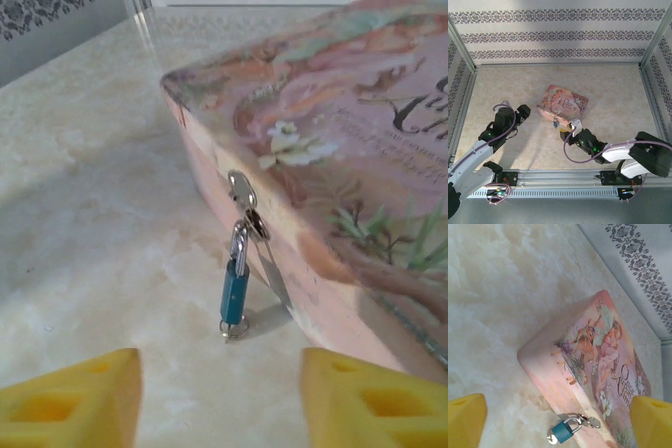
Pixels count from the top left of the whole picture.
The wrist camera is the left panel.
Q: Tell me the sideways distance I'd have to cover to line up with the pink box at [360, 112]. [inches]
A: right 2.4 in
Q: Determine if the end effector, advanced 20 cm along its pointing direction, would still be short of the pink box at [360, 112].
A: nope
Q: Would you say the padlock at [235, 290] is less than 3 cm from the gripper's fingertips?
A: nope
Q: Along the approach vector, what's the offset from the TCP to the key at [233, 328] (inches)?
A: 3.3 in
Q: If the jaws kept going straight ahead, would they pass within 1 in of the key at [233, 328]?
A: nope
